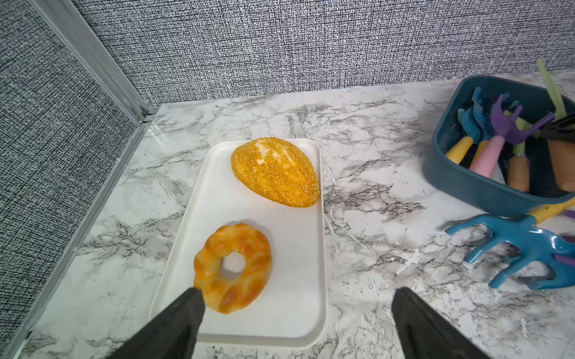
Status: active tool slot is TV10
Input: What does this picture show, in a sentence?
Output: It shows two bread-like items on a white tray beside a dark teal bin of colorful hand tools, all on a marble-patterned surface.
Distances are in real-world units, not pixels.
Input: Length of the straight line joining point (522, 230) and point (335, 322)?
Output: I'd say 27.0 cm.
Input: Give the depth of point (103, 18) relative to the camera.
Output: 40.2 cm or so.
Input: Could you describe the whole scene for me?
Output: A white tray holding a ring-shaped bread and an oval golden bread-like item sits on a marble-patterned surface. To the right, a dark teal bin is filled with colorful claw-like hand tools, and a blue one lies in front of it. Grey textured panels stand behind and to the left, and dark gripper fingers show at the bottom edge.
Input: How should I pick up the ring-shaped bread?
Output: Grip it gently by one side of the ring so it doesn't get squashed.
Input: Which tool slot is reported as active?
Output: TV10
